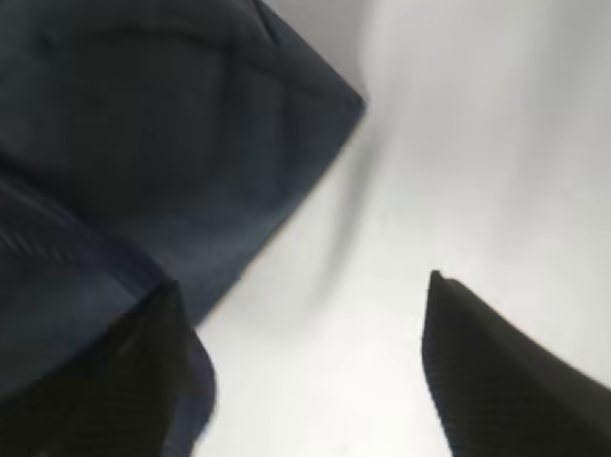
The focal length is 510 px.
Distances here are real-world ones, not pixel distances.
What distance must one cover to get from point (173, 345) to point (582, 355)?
0.637 ft

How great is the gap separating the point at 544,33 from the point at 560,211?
0.082 m

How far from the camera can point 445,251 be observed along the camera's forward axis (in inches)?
9.80

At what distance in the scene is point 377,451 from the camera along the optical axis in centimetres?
26.6

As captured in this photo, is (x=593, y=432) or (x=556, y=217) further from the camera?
(x=556, y=217)

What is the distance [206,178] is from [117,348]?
208 mm

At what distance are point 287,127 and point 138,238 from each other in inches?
4.16

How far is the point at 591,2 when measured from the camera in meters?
0.223

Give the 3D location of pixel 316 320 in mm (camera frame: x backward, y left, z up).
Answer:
(-275, -6, -50)

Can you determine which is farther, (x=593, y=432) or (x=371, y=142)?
(x=371, y=142)

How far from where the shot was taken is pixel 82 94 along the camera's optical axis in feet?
0.928

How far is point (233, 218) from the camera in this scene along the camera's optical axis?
0.294 metres

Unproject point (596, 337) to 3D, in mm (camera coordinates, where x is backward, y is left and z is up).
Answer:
(-227, -128, -48)

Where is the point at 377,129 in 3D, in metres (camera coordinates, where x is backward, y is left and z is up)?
(-0.261, -0.037, 0.051)

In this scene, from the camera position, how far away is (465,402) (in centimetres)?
9.9

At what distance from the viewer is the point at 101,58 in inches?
11.04

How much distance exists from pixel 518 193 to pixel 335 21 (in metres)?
0.130

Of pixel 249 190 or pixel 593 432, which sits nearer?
pixel 593 432

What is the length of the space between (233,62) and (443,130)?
0.400ft

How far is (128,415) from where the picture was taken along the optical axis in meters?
0.088

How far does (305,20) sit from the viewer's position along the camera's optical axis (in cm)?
27.5
